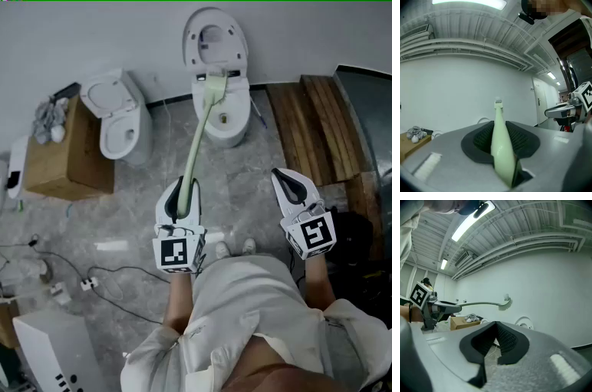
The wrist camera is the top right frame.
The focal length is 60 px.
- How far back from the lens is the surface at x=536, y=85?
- 85.2 in
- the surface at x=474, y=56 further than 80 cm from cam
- Yes
